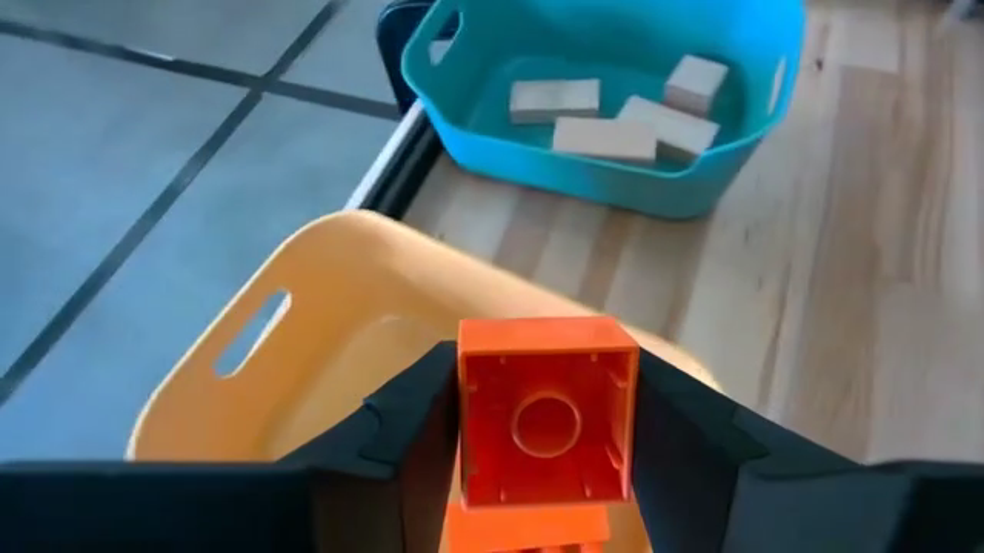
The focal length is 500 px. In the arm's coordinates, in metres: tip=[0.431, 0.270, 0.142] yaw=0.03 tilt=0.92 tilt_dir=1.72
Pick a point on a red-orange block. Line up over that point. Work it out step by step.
Red-orange block: at (546, 430)
Spot straight below the gripper: (542, 368)
Error right in the image ≈ 0.002 m
Error up in the image ≈ -0.016 m
Image right, in the arm's axes = (cos(yaw), sin(yaw)) = (cos(0.03), sin(0.03)) = (1.000, 0.030)
Image up, in the arm's axes = (-sin(yaw), cos(yaw)) = (-0.030, 1.000)
Move = error right × image right + error up × image up = 0.002 × (1.000, 0.030) + (-0.016) × (-0.030, 1.000) = (0.002, -0.016) m
Goal = tip + move = (0.431, 0.270) + (0.002, -0.016) = (0.433, 0.254) m
Length of the move = √(0.002² + (-0.016)²) = 0.016 m
Lined up to begin with (within 0.02 m)? 0.016 < 0.02, so yes
